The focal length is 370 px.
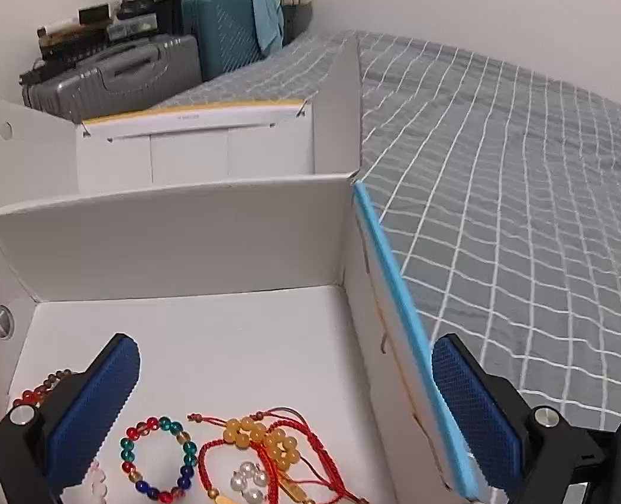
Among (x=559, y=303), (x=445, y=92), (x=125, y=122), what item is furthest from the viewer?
(x=445, y=92)

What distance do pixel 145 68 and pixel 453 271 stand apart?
0.809 meters

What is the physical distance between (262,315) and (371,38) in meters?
1.069

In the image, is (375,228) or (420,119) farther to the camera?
(420,119)

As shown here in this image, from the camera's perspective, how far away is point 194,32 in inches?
33.42

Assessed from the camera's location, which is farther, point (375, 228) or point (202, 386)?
point (202, 386)

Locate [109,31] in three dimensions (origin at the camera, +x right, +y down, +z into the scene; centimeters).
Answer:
(-50.9, -56.7, 70.5)

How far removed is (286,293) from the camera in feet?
1.118

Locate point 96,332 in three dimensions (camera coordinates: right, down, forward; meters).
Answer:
(-0.200, 0.078, 0.295)

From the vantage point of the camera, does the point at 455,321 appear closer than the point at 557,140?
Yes

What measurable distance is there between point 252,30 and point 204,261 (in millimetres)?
966

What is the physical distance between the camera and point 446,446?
0.450ft

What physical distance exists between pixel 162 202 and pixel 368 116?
1.838 ft

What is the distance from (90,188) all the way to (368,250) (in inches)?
16.45

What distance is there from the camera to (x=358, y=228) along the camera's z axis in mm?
267

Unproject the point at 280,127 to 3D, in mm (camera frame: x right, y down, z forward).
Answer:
(-40, -171, 479)

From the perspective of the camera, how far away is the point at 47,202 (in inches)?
9.48

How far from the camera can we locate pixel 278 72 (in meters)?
0.883

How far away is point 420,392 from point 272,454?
0.119 m

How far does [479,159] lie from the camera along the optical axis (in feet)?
1.954

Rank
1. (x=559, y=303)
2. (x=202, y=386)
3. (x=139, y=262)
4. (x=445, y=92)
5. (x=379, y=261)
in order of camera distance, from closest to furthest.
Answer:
(x=379, y=261), (x=202, y=386), (x=139, y=262), (x=559, y=303), (x=445, y=92)

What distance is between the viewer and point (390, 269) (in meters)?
0.207

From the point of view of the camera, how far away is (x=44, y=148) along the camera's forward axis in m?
0.346
